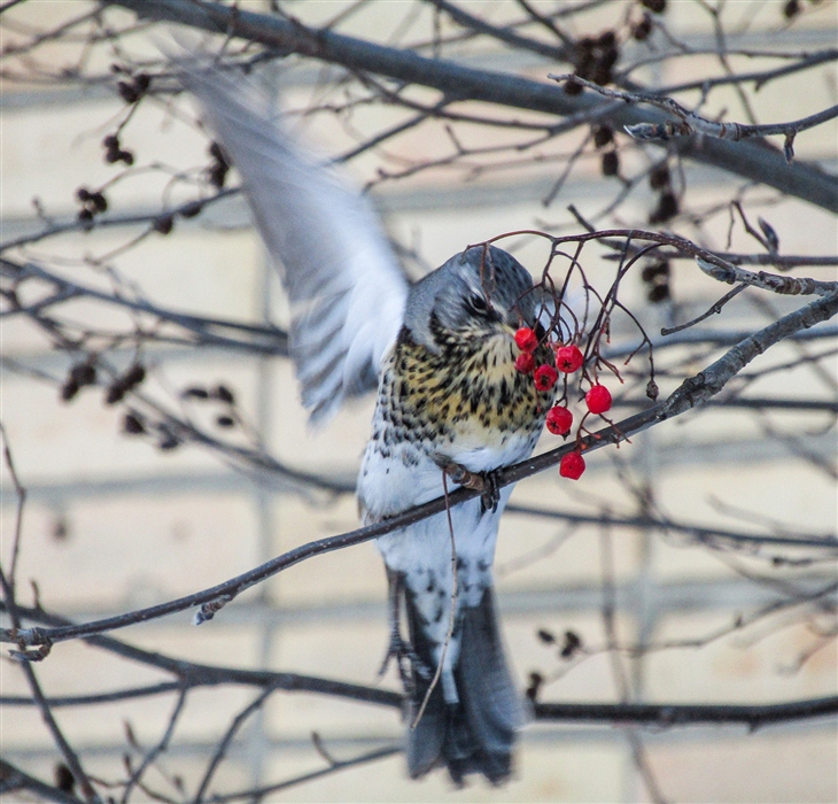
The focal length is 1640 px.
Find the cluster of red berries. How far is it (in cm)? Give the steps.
Position in the image: (548, 381)
Edge pixels: (527, 326), (583, 471)
Span in the image = √((583 - 527)² + (471 - 326)²) = 155 px
Real span ≈ 5.4 cm
Depth = focal length · real span / span in the image = 1640 · 5.4 / 155 = 57.1 cm
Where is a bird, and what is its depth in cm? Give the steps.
Position in the image: (416, 412)
Edge pixels: (243, 79), (507, 774)
Span in the image = √((507 - 243)² + (774 - 79)²) = 743 px
Real span ≈ 32.4 cm
Depth = focal length · real span / span in the image = 1640 · 32.4 / 743 = 71.5 cm
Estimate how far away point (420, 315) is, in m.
0.695
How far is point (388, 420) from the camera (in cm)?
70.2
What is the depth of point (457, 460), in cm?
68.2
